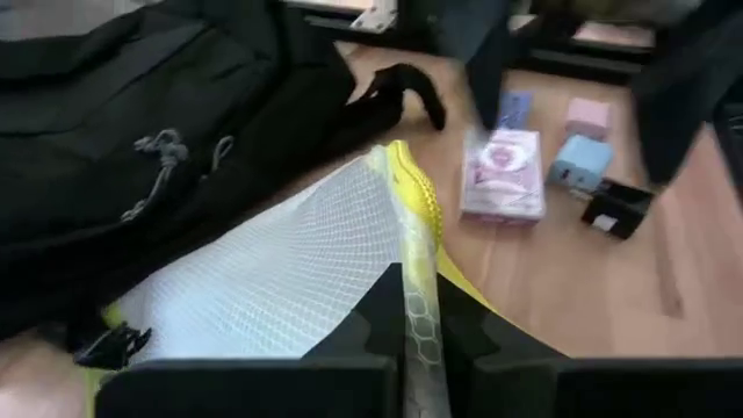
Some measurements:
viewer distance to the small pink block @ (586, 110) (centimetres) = 37.8
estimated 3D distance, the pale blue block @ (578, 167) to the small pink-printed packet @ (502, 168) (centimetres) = 6.5
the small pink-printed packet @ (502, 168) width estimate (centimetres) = 6.5
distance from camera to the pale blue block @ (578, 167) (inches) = 12.8
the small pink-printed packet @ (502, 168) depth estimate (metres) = 0.332
